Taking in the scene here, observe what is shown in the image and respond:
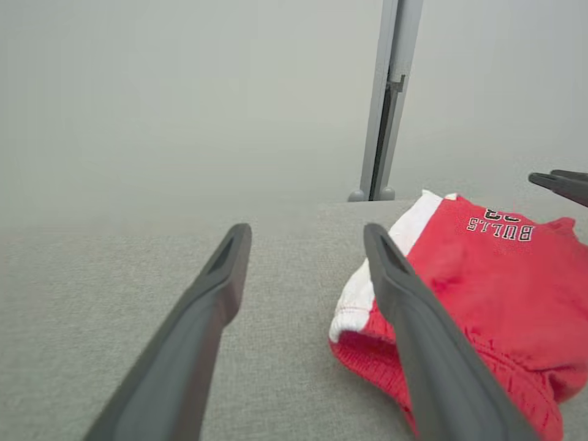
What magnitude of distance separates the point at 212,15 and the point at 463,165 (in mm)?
652

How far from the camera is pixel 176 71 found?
1.850 feet

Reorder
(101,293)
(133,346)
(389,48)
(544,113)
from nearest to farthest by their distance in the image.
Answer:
(133,346), (101,293), (389,48), (544,113)

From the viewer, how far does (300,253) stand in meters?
0.297

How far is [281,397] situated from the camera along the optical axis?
0.579 feet

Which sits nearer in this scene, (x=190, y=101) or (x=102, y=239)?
(x=102, y=239)

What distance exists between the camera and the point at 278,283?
259 mm

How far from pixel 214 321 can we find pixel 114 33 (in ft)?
2.109

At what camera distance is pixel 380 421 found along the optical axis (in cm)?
16.4

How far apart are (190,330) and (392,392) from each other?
0.132m

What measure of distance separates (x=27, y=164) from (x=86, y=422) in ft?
2.187

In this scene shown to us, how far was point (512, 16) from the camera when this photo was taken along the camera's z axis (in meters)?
0.558

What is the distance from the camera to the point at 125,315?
0.234 m

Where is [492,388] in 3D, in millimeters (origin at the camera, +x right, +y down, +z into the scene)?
(37, 31, 53)

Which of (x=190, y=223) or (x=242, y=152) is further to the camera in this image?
(x=242, y=152)

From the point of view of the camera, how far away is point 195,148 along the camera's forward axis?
643 millimetres

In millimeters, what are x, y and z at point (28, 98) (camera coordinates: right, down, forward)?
(-492, -227, 562)
